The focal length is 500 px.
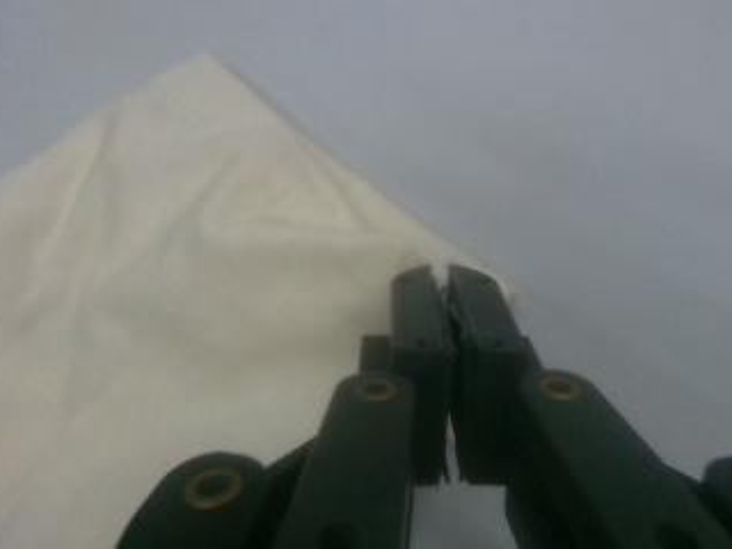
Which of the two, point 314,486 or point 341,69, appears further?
point 341,69

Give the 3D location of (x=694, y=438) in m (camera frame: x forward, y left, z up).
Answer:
(0.112, -0.077, -0.038)

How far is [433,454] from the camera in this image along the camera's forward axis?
76 millimetres

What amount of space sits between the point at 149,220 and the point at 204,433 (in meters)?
0.069

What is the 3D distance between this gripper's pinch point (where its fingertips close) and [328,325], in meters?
0.025

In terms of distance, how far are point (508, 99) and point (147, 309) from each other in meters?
0.127

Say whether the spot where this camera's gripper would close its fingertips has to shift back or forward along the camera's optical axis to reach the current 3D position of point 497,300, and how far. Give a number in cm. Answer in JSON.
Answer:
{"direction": "back", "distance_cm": 2.5}

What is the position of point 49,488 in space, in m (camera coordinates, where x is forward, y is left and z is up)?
(0.124, 0.076, -0.052)

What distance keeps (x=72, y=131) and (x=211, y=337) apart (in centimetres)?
10.0

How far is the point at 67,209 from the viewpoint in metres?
0.159

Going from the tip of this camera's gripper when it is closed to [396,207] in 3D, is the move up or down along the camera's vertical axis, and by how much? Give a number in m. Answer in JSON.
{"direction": "up", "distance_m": 0.026}

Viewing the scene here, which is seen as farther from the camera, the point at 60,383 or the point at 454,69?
the point at 454,69

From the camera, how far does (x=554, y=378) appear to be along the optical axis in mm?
70

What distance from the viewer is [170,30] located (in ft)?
0.626

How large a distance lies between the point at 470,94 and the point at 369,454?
136 mm

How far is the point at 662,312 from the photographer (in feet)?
0.409

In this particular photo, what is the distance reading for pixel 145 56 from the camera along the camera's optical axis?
0.611ft

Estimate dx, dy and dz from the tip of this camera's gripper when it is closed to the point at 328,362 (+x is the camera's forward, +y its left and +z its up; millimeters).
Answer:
(0, 24, -13)

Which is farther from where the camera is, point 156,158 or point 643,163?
point 156,158

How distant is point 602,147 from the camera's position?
148mm

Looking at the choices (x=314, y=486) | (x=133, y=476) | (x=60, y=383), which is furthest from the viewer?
(x=60, y=383)

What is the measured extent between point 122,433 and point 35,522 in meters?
0.026

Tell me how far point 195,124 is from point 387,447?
0.471ft

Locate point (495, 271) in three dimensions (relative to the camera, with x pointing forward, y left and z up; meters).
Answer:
(0.135, -0.036, 0.001)

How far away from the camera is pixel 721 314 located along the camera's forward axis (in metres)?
0.122

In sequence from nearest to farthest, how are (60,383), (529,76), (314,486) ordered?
(314,486)
(60,383)
(529,76)

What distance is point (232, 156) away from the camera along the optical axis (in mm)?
161
